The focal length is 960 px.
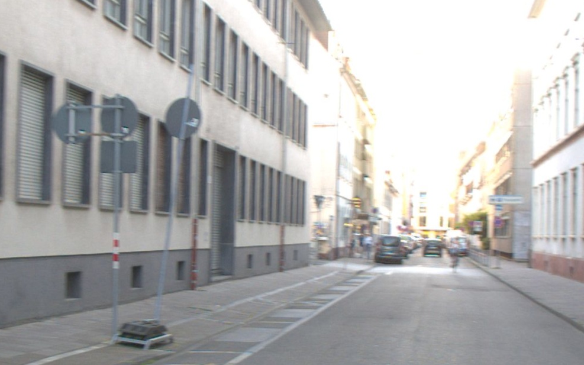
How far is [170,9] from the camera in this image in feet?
74.6

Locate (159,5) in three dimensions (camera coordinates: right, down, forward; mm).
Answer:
(-2964, -3791, 21350)

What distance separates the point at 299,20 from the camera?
144ft

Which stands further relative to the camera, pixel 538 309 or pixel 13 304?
pixel 538 309

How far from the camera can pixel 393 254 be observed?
208ft

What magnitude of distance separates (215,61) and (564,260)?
2217 cm

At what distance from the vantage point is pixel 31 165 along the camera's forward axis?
14881 mm

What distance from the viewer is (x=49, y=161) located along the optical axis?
15.4 m

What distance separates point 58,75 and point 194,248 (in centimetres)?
962

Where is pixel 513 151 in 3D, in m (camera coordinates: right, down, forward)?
(16.68, -2.21, 74.75)

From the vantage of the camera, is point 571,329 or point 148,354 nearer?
point 148,354

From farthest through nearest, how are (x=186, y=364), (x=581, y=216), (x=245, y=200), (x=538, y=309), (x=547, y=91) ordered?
(x=547, y=91)
(x=581, y=216)
(x=245, y=200)
(x=538, y=309)
(x=186, y=364)

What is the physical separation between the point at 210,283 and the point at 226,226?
13.1 feet

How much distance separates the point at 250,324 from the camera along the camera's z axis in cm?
1633

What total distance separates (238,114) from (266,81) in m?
5.39

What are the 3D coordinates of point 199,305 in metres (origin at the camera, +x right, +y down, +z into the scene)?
(-1.91, 2.43, 19.67)

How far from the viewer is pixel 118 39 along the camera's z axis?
18.6 meters

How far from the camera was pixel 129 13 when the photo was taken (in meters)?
19.3

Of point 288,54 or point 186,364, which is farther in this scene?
point 288,54

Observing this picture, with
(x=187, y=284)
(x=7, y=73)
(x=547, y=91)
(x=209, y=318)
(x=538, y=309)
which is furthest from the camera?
(x=547, y=91)

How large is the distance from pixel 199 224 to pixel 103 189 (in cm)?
728

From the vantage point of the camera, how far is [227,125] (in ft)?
94.0

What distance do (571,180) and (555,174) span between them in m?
5.32
